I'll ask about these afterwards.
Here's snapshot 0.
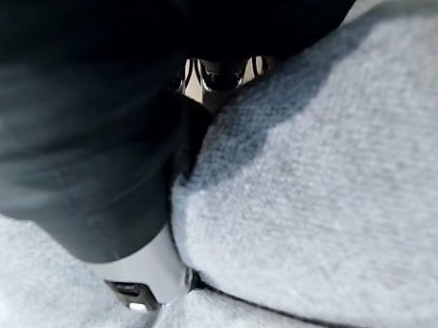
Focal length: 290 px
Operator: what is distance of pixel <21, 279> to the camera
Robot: The camera is 3in from pixel <21, 279>.
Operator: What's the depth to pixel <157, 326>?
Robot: It's roughly 4in from the lens.
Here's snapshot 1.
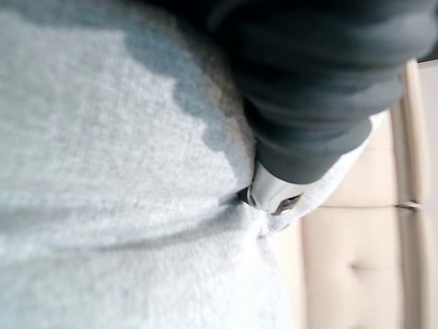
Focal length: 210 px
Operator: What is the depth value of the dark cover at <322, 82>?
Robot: The depth is 2in.
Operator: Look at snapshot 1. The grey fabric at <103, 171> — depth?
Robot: It's roughly 3in from the lens.
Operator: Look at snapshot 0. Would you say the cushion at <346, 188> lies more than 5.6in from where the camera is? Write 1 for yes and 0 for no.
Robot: 0
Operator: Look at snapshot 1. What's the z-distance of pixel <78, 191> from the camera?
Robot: Close to 3in.
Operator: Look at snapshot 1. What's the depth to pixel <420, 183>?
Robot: I'd say 34in.
